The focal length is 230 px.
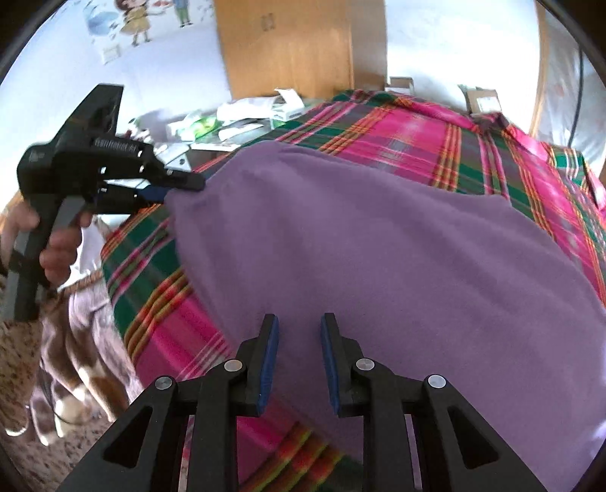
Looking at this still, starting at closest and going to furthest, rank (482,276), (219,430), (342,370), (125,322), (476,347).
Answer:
(219,430)
(342,370)
(476,347)
(482,276)
(125,322)

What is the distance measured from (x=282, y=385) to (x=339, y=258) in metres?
0.083

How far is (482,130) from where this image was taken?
31.1cm

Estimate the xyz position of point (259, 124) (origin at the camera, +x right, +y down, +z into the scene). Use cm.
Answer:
(-15.0, -47.8, 71.3)

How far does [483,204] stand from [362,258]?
5.31 inches

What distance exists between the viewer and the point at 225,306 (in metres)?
0.139

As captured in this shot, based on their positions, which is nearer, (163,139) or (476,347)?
(476,347)

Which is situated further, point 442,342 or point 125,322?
point 125,322

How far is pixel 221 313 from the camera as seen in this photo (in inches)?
5.42

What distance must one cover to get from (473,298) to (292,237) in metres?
0.129

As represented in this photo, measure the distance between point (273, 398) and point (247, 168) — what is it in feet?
0.653

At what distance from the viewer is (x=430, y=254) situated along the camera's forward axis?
14.1 cm

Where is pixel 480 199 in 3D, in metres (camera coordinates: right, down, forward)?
(0.164, -0.056, 0.163)

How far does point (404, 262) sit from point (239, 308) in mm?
108

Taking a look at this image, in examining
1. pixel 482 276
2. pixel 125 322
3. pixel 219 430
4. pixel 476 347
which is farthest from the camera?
pixel 125 322

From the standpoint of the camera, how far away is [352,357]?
0.084 meters

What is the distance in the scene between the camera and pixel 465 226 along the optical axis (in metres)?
0.149

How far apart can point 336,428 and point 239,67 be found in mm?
1523

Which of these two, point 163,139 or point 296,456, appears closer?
point 296,456

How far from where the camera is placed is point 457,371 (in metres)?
0.096

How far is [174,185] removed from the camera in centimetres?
17.8

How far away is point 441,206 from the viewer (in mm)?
164

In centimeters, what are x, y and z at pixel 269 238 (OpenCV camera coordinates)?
(-2.2, -1.5, 16.2)
